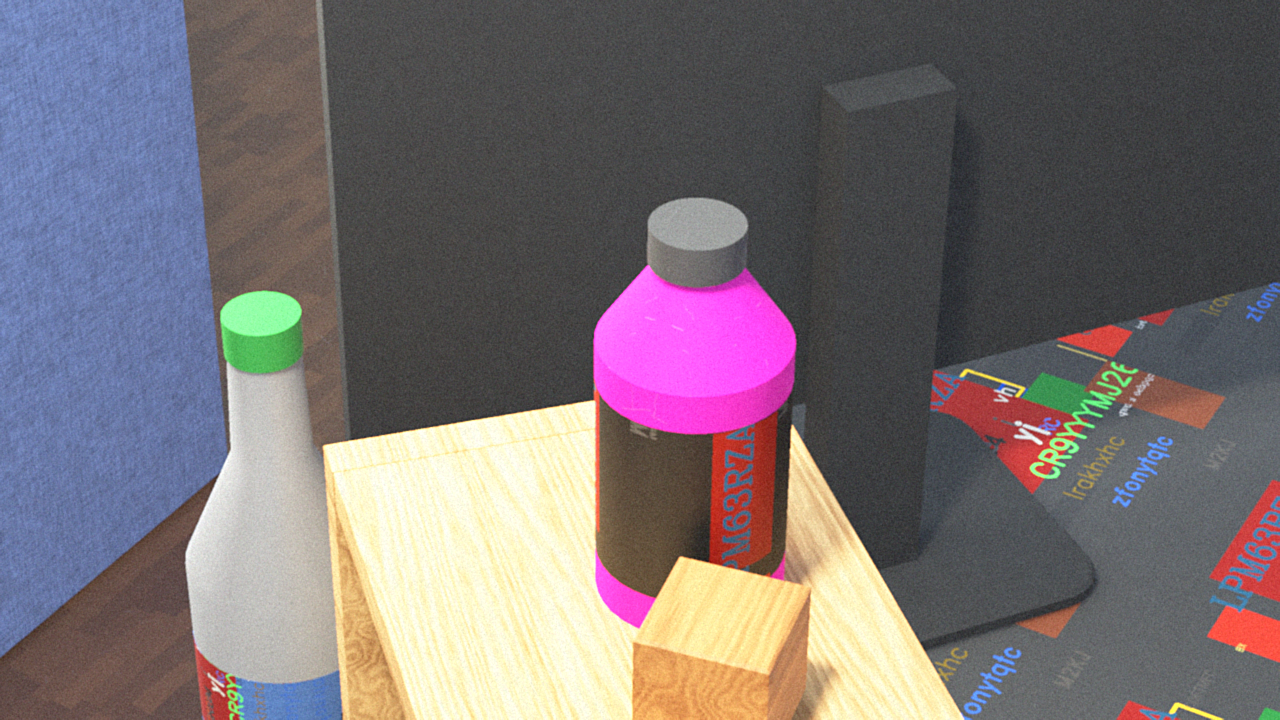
Prompt: Report the depth value at the block located at <721, 647>. I need it in cm. Format: JSON
Response: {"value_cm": 80}

Prompt: Report the depth value at the bottle located at <266, 536>. I need it in cm. Format: JSON
Response: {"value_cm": 105}

Prompt: Report the depth value at point <71, 702>. I need it in cm. Format: JSON
Response: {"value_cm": 254}

Prompt: Report the depth value at point <503, 178>. I need it in cm. Format: JSON
Response: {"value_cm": 117}

